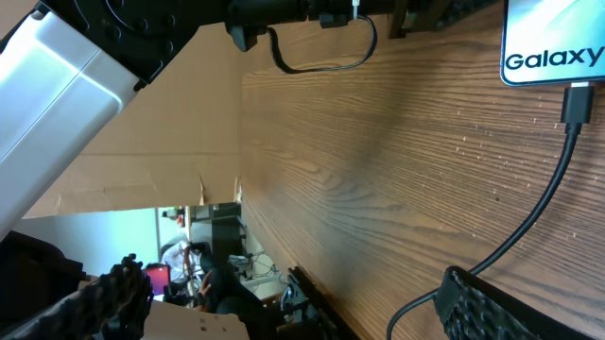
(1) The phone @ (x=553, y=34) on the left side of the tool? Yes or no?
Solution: no
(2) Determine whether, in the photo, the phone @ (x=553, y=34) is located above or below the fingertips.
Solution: above
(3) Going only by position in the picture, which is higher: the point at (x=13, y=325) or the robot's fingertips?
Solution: the robot's fingertips
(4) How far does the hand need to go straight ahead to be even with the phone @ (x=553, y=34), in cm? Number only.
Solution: 13.4
